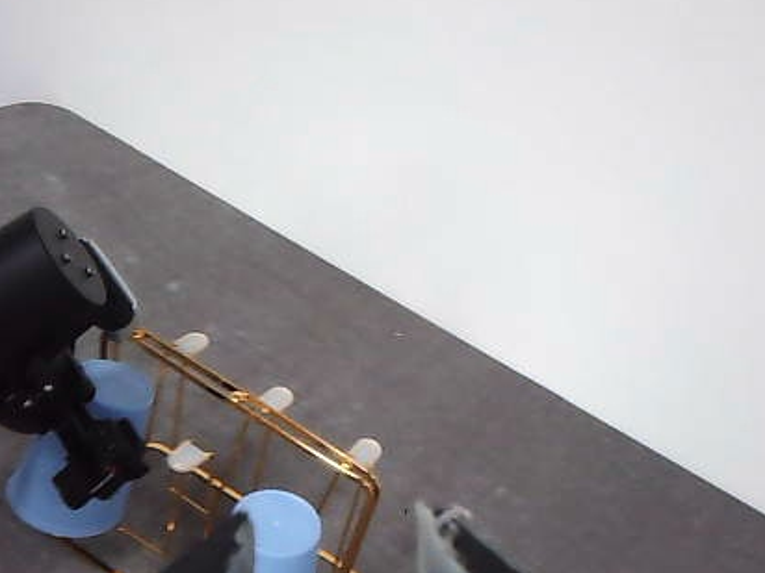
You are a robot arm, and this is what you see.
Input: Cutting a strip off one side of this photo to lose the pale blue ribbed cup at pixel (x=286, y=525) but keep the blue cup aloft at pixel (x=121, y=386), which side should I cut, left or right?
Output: Right.
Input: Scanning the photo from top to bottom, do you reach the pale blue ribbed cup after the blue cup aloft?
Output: Yes.
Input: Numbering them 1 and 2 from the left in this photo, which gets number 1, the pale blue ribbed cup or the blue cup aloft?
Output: The blue cup aloft.
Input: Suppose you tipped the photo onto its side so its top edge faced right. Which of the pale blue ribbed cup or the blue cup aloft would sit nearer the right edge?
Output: The blue cup aloft.
